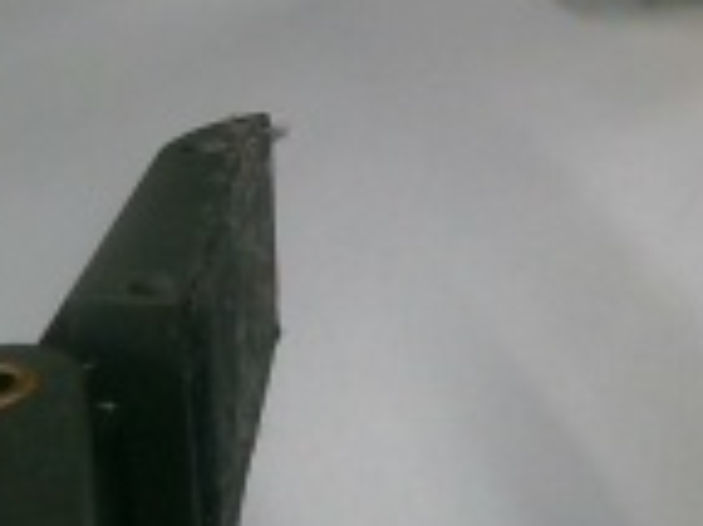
What's farther from the viewpoint: point x=690, y=140 or point x=439, y=46?
point x=439, y=46
From the camera, how far is point x=656, y=56?
7.7 inches
What distance separates point x=700, y=228 from the camera?
6.8 inches
